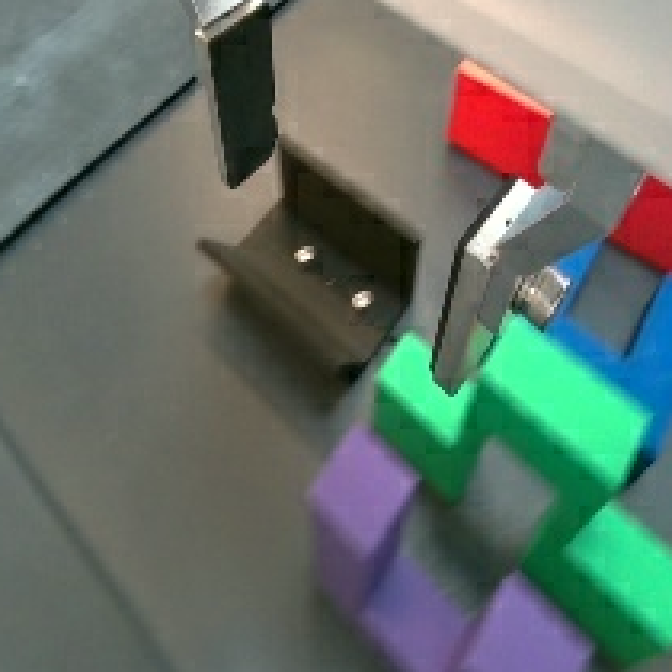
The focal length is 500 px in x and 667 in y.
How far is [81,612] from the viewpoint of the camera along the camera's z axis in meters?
0.24

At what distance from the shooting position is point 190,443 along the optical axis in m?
0.31

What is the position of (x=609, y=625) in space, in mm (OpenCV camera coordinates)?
(132, 105, 242)

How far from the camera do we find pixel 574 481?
0.21 metres

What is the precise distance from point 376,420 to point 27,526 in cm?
20.1

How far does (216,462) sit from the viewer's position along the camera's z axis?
0.991 ft

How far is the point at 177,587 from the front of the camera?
0.27m

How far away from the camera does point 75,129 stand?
1.334 ft

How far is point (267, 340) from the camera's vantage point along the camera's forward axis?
1.116 feet

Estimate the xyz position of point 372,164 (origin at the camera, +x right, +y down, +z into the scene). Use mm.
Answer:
(30, -105, 413)

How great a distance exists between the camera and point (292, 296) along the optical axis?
0.35m

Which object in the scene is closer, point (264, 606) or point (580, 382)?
point (580, 382)

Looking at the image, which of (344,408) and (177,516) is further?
(344,408)

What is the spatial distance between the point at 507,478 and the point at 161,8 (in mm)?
416

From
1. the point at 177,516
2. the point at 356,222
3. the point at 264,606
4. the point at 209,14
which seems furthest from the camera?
the point at 356,222

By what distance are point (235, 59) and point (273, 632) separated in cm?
21.7

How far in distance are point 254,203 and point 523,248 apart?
320 mm

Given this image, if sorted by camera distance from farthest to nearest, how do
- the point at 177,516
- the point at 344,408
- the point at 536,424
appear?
the point at 344,408, the point at 177,516, the point at 536,424

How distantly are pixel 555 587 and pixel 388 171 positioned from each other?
0.26m

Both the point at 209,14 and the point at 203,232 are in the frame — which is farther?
the point at 203,232

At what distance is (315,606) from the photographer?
0.874 ft

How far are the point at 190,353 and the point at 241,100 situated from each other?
221 millimetres

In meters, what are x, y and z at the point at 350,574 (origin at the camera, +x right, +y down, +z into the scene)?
(0.006, 0.075, 0.208)
